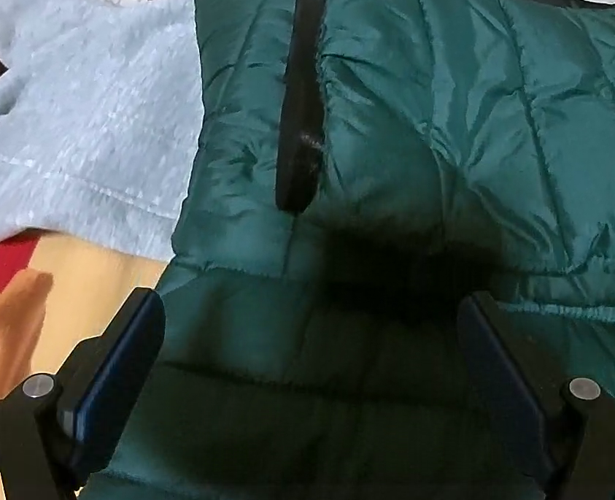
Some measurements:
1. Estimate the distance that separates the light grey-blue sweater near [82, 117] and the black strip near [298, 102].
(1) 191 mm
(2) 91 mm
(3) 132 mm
(3) 132 mm
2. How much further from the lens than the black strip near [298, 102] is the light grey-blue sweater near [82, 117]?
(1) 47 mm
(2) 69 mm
(1) 47 mm
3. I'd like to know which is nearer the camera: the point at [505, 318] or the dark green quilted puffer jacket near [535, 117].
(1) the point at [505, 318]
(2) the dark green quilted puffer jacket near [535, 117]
(1) the point at [505, 318]
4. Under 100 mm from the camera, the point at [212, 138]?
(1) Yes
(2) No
(2) No
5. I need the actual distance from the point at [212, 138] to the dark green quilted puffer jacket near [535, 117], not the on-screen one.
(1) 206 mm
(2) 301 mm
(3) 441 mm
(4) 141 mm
(4) 141 mm
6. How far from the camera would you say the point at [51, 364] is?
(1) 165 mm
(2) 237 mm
(1) 165 mm
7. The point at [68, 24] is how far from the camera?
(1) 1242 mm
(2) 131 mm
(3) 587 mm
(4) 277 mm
(4) 277 mm
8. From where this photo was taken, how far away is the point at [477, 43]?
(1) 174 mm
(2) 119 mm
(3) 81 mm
(1) 174 mm
